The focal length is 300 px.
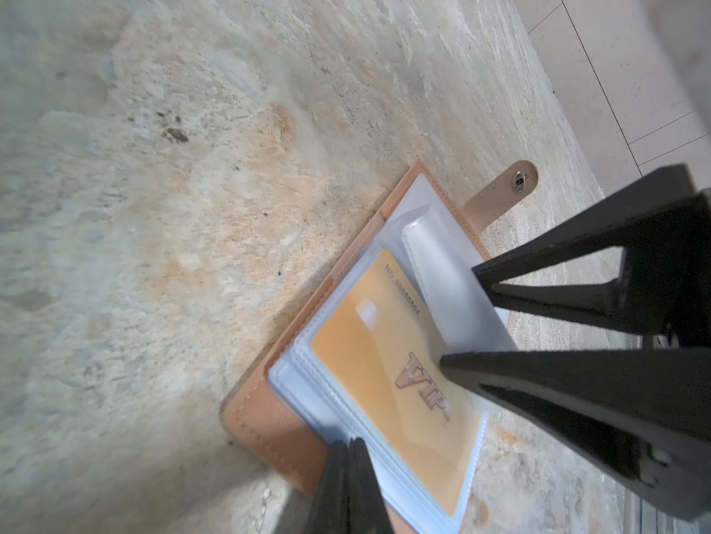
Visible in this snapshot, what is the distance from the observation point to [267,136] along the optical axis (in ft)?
0.398

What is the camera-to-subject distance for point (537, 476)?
0.547 ft

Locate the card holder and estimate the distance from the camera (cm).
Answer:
[258,425], 8.4 cm

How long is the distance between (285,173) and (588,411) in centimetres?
12.3

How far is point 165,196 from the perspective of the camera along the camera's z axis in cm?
9.1

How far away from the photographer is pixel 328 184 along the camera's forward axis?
0.134 metres

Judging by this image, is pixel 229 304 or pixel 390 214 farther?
pixel 390 214

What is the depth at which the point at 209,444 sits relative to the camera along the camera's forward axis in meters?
0.077

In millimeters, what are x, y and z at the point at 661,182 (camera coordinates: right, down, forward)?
(96, -25, 98)

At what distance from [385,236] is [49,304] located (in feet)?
0.358

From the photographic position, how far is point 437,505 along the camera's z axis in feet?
0.345

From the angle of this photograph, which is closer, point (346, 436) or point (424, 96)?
point (346, 436)

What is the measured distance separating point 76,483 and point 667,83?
2.413 feet

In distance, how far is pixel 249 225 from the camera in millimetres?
104

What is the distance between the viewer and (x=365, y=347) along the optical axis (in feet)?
0.342

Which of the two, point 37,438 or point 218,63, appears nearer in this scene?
point 37,438

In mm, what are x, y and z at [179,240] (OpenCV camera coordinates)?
(-54, -8, 89)

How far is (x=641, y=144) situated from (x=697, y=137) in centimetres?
6.0
